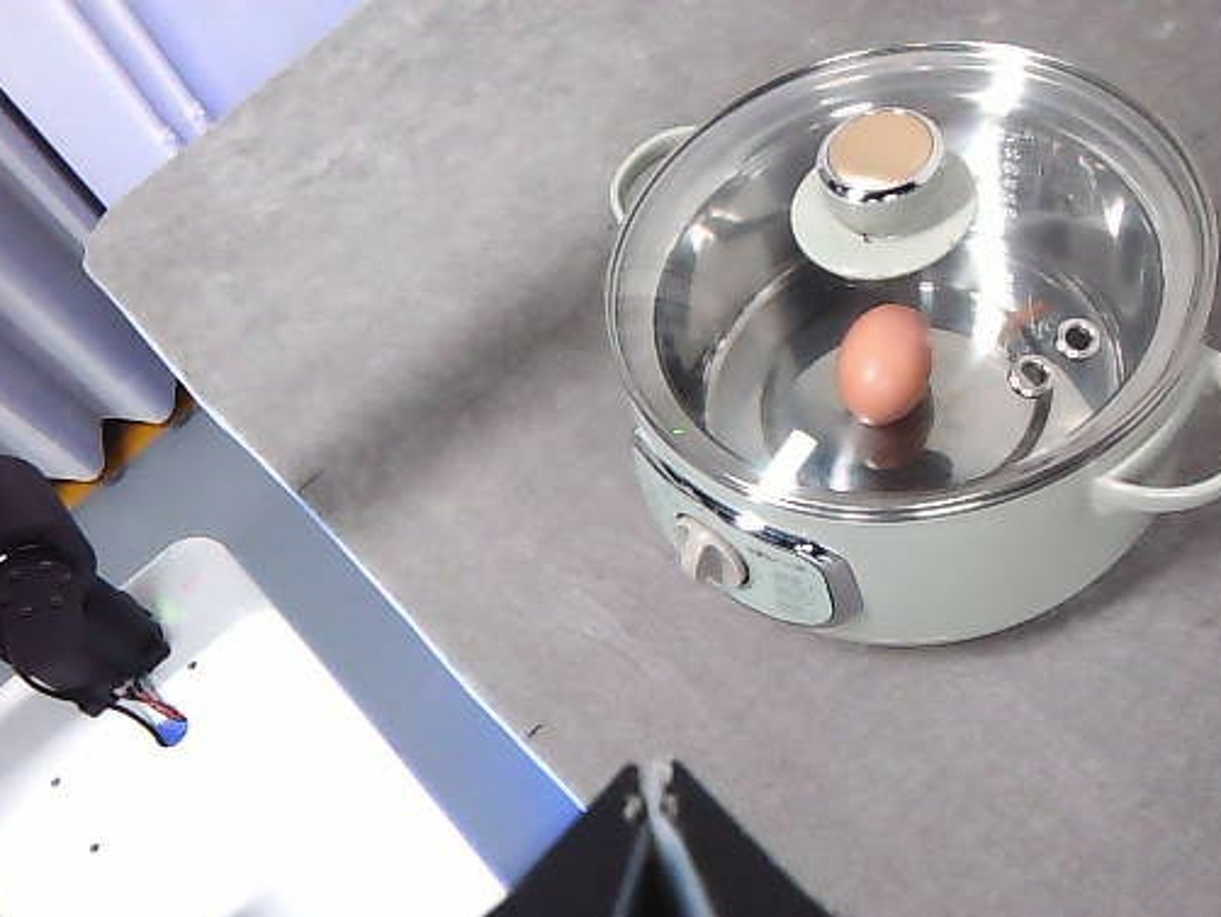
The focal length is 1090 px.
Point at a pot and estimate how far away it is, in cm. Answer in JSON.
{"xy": [942, 499], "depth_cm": 39.2}
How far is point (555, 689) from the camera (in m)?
0.55
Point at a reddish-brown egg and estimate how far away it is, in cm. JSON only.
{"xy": [886, 363], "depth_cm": 47.7}
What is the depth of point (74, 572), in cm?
51.1
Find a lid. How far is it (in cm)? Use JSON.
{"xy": [901, 229], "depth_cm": 40.5}
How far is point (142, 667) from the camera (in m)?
0.59
